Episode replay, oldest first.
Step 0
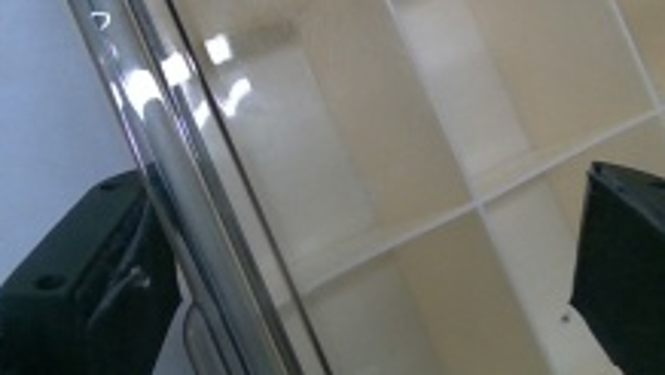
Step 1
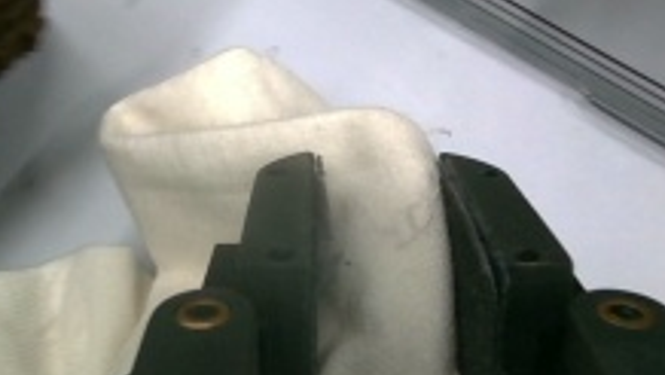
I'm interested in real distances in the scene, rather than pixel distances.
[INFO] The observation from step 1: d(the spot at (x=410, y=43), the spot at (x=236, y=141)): 8.2 cm.
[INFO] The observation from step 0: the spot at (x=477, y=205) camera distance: 14.0 cm.
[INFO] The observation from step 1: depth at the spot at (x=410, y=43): 17.6 cm.
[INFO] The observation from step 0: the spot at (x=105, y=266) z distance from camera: 7.4 cm.
